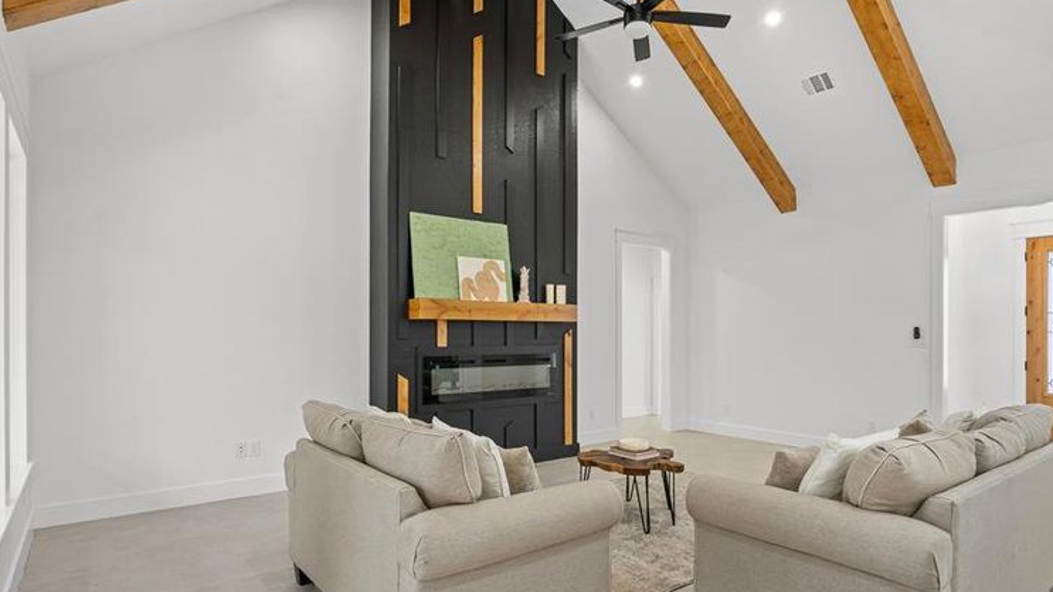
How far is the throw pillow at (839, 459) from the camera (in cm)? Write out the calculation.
Edge pixels: (798, 491), (899, 429)
True size ≈ 44.0 cm
Size in pixels = √((899 - 798)² + (491 - 429)²) = 119 px
Focal length ≈ 640 px
Depth = focal length · true size / size in pixels = 640 · 44.0 / 119 = 236.6 cm
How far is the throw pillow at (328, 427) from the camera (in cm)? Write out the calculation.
Edge pixels: (303, 403), (362, 459)
True size ≈ 36.7 cm
Size in pixels = √((362 - 303)² + (459 - 403)²) = 81 px
Depth = focal length · true size / size in pixels = 640 · 36.7 / 81 = 290.0 cm
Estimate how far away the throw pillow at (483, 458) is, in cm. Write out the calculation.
Edge pixels: (435, 416), (492, 498)
True size ≈ 37.9 cm
Size in pixels = √((492 - 435)² + (498 - 416)²) = 100 px
Depth = focal length · true size / size in pixels = 640 · 37.9 / 100 = 242.6 cm
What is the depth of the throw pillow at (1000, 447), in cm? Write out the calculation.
Edge pixels: (974, 452), (1024, 436)
True size ≈ 20.6 cm
Size in pixels = √((1024 - 974)² + (452 - 436)²) = 52 px
Depth = focal length · true size / size in pixels = 640 · 20.6 / 52 = 253.5 cm
